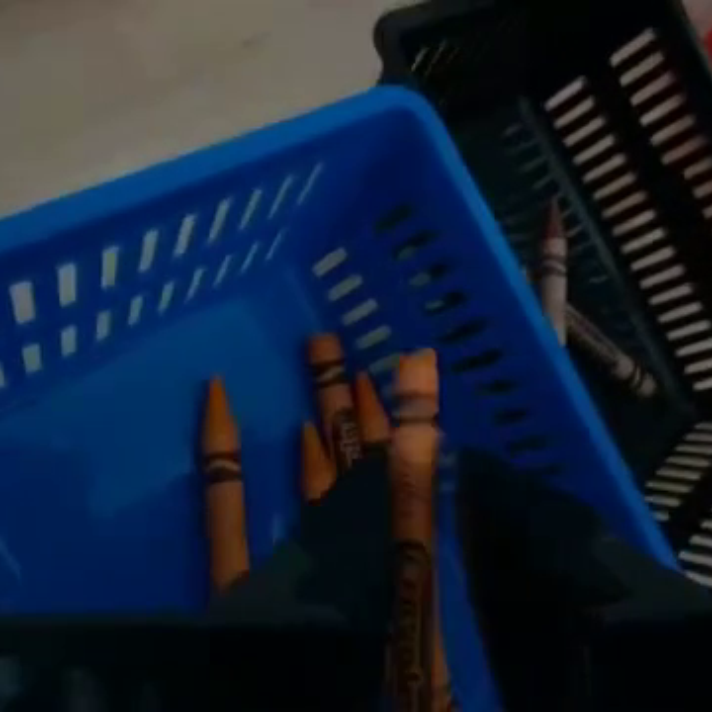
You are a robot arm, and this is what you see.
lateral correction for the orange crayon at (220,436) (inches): 1.7 to the left
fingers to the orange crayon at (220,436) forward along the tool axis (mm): 33
